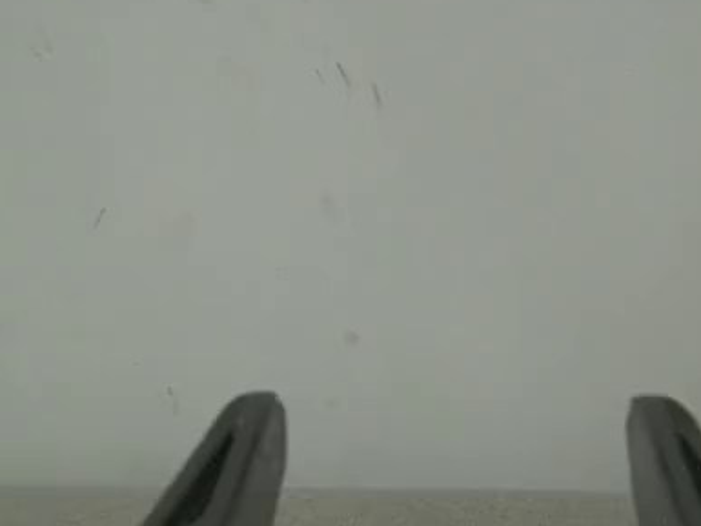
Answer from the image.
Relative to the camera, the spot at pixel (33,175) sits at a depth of 58.4 centimetres.
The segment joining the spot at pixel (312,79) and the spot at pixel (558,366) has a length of 23.4 centimetres.
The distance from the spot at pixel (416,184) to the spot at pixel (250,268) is 12.0 centimetres.
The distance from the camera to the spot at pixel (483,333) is 56.7 centimetres.
